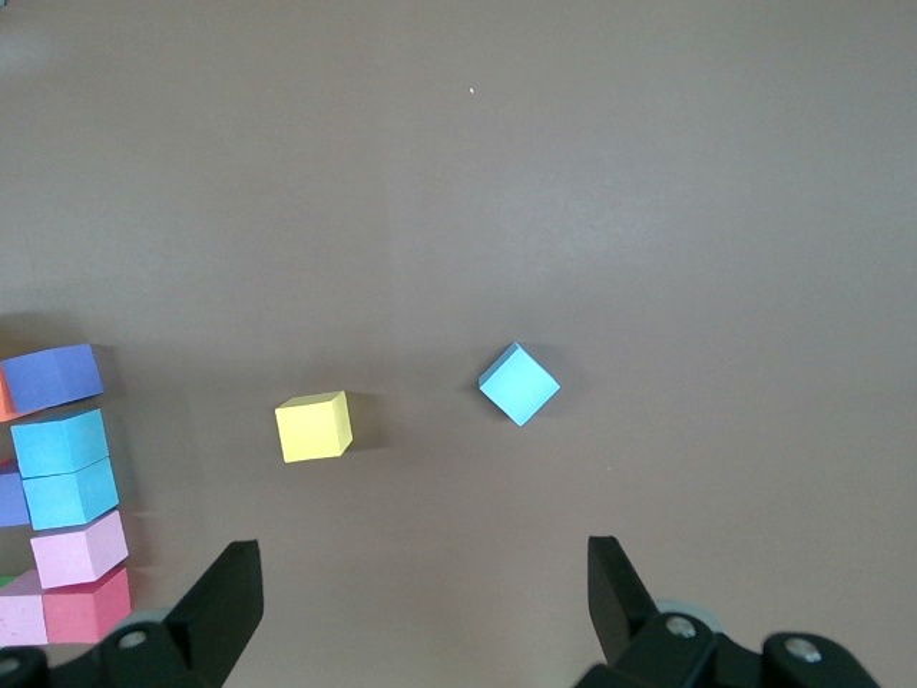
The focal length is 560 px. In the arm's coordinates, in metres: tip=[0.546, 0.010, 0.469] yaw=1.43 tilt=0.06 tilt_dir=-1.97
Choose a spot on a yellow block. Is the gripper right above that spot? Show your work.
Yellow block: at (313, 423)
Going straight down, the gripper lands at: (472, 356)
Error right in the picture ≈ -0.168 m
Error up in the picture ≈ -0.062 m
Picture right, in the arm's axes = (cos(yaw), sin(yaw)) = (cos(1.43), sin(1.43)) = (0.140, 0.990)
Picture up, in the arm's axes = (-sin(yaw), cos(yaw)) = (-0.990, 0.140)
Move = error right × picture right + error up × picture up = -0.168 × (0.140, 0.990) + (-0.062) × (-0.990, 0.140) = (0.038, -0.175) m
New position = tip + move = (0.546, 0.010) + (0.038, -0.175) = (0.584, -0.165) m
Length of the move = √(0.038² + (-0.175)²) = 0.179 m
Lined up (within 0.02 m)? 0.179 ≥ 0.02, so no
